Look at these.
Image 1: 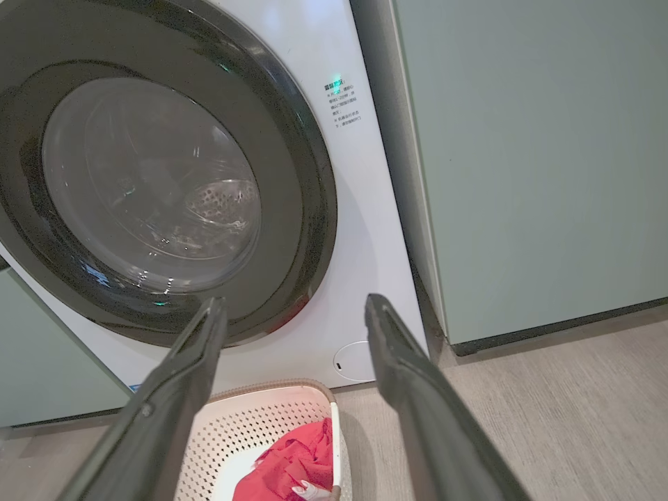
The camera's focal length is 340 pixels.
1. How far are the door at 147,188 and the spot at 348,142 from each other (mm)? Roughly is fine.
My estimate is 283 mm.
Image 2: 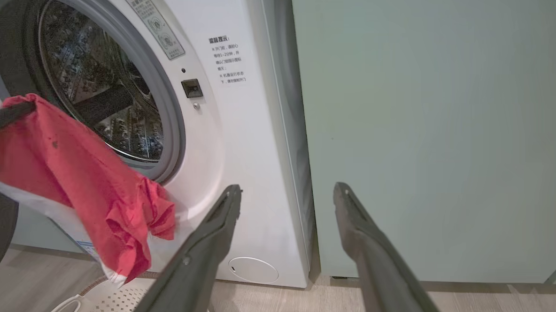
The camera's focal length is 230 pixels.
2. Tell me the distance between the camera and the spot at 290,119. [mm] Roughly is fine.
About 298 mm.
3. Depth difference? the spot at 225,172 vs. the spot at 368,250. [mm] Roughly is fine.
Close to 270 mm.
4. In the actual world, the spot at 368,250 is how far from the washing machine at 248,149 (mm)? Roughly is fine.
Roughly 249 mm in a straight line.
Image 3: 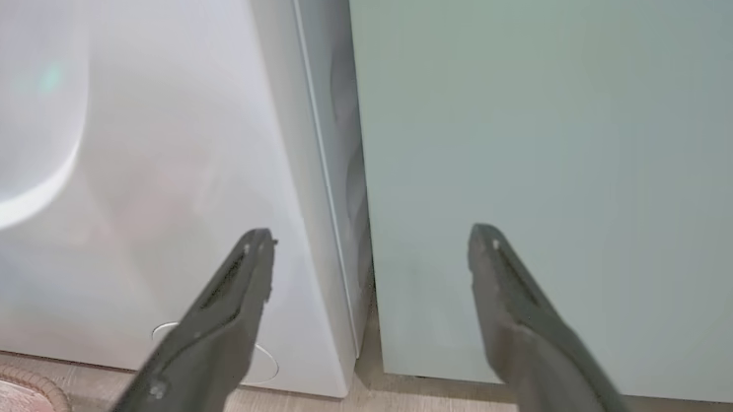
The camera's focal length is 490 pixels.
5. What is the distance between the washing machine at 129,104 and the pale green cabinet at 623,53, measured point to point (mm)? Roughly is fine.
Estimated: 222 mm.
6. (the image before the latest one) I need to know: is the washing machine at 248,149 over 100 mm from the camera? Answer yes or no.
yes
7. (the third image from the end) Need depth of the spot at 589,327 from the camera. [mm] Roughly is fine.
About 674 mm.
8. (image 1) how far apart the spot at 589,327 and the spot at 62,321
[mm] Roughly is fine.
Roughly 971 mm in a straight line.
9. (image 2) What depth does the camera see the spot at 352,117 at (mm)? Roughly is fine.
262 mm or so.
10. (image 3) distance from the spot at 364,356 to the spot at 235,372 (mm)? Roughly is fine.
454 mm
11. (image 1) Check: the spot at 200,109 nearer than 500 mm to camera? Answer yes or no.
yes
